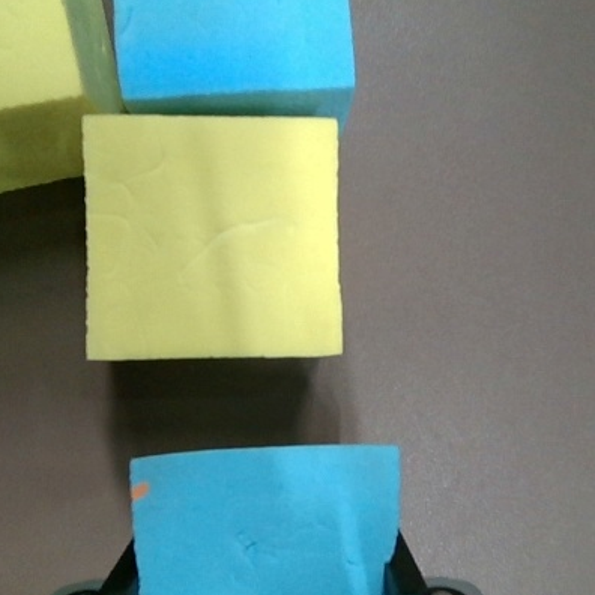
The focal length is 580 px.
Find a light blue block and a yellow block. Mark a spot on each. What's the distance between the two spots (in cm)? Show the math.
Light blue block: at (265, 546), depth ≈ 12.8 cm
Yellow block: at (211, 209), depth ≈ 14.1 cm
Offset in the image plane ≈ 7.8 cm
Depth offset = 14.1 - 12.8 = 1.3 cm
Straight-line distance = √(offset in the image plane² + depth offset²) = √(7.8² + 1.3²) = 7.9 cm
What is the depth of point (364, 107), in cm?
20.7
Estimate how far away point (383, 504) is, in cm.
13.3
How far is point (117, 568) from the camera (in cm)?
13.1
